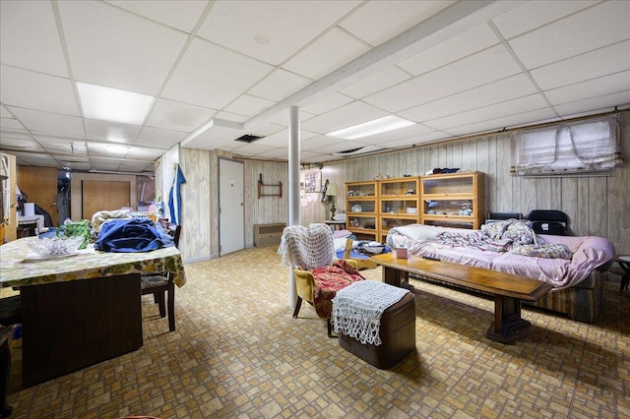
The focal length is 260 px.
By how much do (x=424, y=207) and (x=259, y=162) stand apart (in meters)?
4.22

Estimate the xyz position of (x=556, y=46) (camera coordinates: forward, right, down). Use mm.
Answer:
(1963, 1806, -1218)

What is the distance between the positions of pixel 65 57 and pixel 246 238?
4961 mm

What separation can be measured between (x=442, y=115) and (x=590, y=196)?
2.38m

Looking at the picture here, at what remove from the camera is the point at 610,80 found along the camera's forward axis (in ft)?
8.34

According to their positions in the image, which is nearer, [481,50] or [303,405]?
[303,405]

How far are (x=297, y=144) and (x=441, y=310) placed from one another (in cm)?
241

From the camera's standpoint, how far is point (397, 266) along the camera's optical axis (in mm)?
2885

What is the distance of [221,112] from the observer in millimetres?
3396

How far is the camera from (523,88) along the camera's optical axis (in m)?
2.70

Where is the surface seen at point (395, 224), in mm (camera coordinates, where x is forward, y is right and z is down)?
(5906, 1804, 343)

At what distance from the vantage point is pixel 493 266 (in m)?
2.97

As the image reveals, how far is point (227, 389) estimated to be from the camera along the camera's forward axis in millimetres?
1718

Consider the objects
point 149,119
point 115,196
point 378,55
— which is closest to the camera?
point 378,55

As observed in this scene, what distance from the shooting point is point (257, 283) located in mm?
3762

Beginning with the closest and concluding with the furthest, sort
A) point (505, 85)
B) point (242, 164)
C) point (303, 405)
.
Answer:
1. point (303, 405)
2. point (505, 85)
3. point (242, 164)

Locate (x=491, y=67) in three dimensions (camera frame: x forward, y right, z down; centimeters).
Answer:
(228, 153, -123)

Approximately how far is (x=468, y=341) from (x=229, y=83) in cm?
317

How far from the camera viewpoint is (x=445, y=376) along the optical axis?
180 cm

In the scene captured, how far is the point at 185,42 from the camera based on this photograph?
1.87 metres

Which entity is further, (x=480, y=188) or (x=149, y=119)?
(x=480, y=188)

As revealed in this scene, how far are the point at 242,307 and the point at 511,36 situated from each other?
3.39 m
